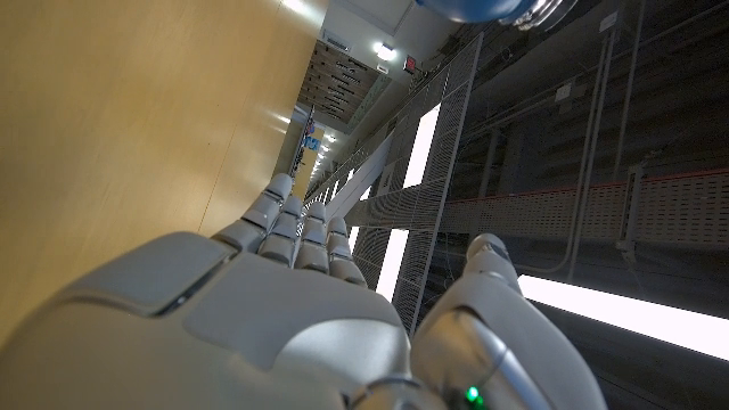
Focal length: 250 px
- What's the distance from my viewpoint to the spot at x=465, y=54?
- I'd estimate 141.5 inches.
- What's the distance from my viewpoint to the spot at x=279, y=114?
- I'd estimate 38.4 inches.
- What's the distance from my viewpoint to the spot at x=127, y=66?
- I'd estimate 6.3 inches.
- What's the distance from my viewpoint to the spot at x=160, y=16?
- I'd estimate 7.1 inches.
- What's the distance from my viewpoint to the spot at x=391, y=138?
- I'd estimate 191.7 inches.
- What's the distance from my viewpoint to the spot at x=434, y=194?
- I'd estimate 127.4 inches.
